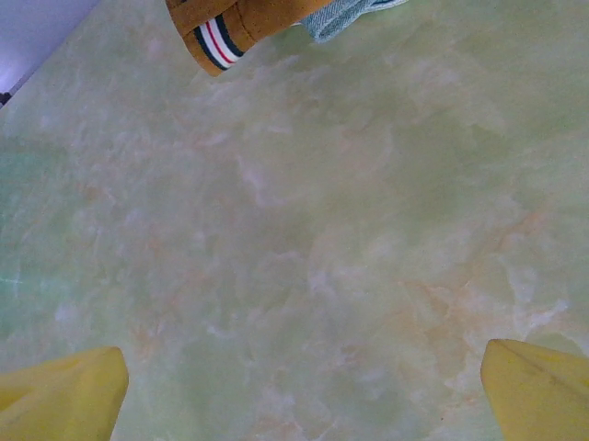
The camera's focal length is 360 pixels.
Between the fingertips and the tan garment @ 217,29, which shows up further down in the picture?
The fingertips

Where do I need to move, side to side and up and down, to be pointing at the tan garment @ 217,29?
Left by 1.6 inches / up by 3.3 inches

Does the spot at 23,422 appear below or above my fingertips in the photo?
Below

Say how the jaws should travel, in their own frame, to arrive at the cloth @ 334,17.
Right by 0.6 inches / up by 3.5 inches / forward by 5.1 inches

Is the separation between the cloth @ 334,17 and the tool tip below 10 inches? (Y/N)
Y

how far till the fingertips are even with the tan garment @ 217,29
5.1 inches

